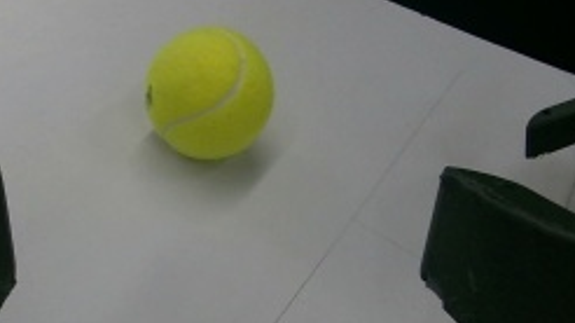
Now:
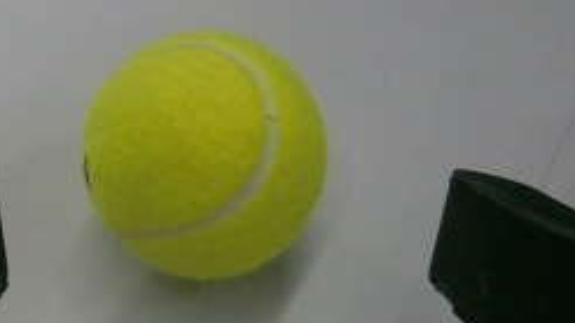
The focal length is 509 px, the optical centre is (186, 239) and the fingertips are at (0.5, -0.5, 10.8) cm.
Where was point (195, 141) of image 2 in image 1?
[207, 68]
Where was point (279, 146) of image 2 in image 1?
[246, 73]
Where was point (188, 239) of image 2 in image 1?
[203, 119]
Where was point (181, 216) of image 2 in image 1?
[200, 105]
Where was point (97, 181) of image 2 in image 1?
[156, 94]
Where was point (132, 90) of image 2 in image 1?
[176, 48]
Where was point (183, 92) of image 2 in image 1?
[201, 47]
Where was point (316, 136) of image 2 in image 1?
[266, 73]
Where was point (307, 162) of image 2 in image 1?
[260, 83]
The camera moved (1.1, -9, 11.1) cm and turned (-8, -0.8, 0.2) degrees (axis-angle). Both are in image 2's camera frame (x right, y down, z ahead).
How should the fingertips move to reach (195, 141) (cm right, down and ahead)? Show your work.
In image 1: (207, 68)
Lens distortion: small
Without the rotation = (207, 68) rotated by (8, 0.8, -0.2) degrees = (215, -16)
Parallax in y = -16 − 141 = -157 px
Pixels from centre = -16 − 239 = -255 px
Depth = (focal length × move down − pixels from centre × move ahead) ÷ parallax = (509 × (-9) − (-255) × 11.1) ÷ (-157) = (-4581 − (-2830.5)) ÷ (-157) = -1750.5 ÷ (-157) = 11.1 cm
Right of the camera = (x − centre x) × depth ÷ focal length = (195 − 186) × 11.1 ÷ 509 = 0.2 cm
Down from the camera = (y − centre y) × depth ÷ focal length = (141 − 239) × 11.1 ÷ 509 = -2.1 cm
From the fingertips = (right, down, depth) − fingertips = (0.2, -2.1, 11.1) − (0.5, -0.5, 10.8) = (-0.3, -1.6, 0.3) cm
Would the fingertips close on that exact spot? maybe
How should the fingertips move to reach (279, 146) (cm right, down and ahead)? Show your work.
In image 1: (246, 73)
Lens distortion: small
Without the rotation = (246, 73) rotated by (8, 0.8, -0.2) degrees = (256, -11)
Parallax in y = -11 − 146 = -157 px
Pixels from centre = -11 − 239 = -250 px
Depth = (focal length × move down − pixels from centre × move ahead) ÷ parallax = (509 × (-9) − (-250) × 11.1) ÷ (-157) = (-4581 − (-2775)) ÷ (-157) = -1806 ÷ (-157) = 11.5 cm
Right of the camera = (x − centre x) × depth ÷ focal length = (279 − 186) × 11.5 ÷ 509 = 2.1 cm
Down from the camera = (y − centre y) × depth ÷ focal length = (146 − 239) × 11.5 ÷ 509 = -2.1 cm
From the fingertips = (right, down, depth) − fingertips = (2.1, -2.1, 11.5) − (0.5, -0.5, 10.8) = (1.6, -1.6, 0.7) cm
Would the fingertips close on that exact spot? maybe
